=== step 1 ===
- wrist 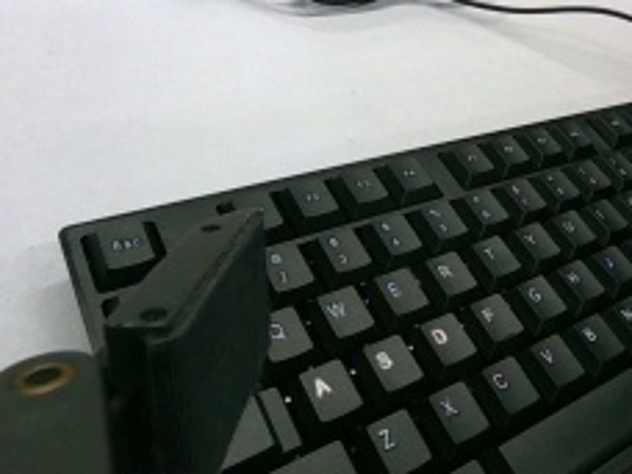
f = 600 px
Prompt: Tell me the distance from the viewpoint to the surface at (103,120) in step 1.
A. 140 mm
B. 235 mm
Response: B

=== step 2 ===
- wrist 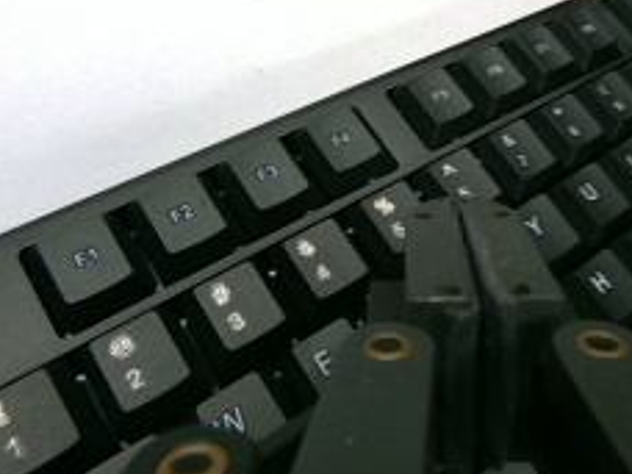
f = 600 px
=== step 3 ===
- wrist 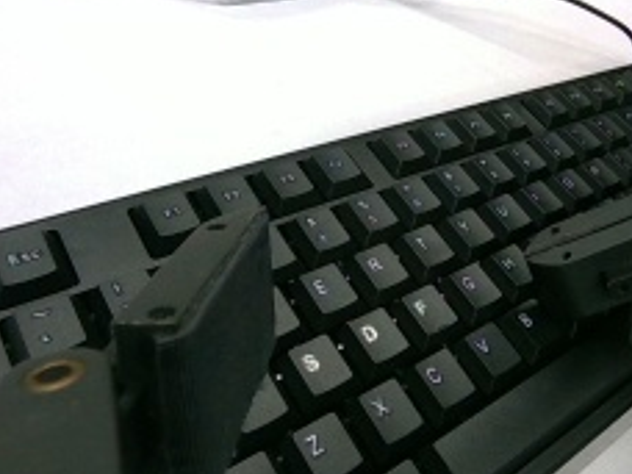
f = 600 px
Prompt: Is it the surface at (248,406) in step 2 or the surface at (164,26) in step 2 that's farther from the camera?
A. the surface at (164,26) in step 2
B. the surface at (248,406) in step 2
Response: A

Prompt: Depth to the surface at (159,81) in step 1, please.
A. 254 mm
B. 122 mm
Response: A

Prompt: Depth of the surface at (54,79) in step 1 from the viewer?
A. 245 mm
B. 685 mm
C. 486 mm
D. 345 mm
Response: A

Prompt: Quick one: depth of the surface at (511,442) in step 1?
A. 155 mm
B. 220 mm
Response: A

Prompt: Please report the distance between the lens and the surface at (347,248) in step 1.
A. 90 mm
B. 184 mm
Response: B

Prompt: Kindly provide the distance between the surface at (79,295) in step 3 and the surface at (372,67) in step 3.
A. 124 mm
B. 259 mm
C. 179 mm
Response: C

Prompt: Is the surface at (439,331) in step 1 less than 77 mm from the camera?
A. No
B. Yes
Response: A

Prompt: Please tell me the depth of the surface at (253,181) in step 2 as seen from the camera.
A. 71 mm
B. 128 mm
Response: B

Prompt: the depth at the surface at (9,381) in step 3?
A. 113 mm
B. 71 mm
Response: B

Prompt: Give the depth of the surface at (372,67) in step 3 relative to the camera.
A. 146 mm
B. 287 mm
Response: B

